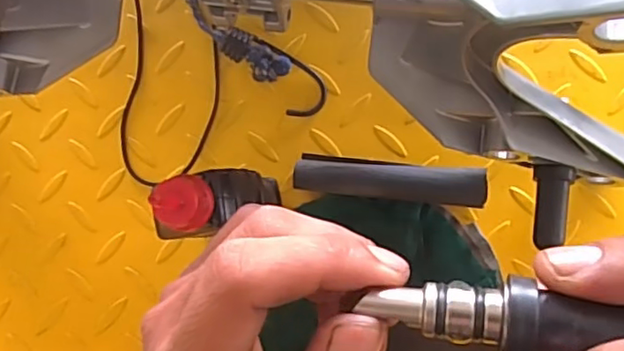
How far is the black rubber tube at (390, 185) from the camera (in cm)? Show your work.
Edges: (292, 174), (487, 189)
Physical size: about 11.9 cm
Size in pixels = sqrt((487 - 292)^2 + (189 - 174)^2) = 196 px
Focal length: about 600 px
Depth = focal length * physical size / size in pixels = 600 * 11.9 / 196 = 36.4 cm
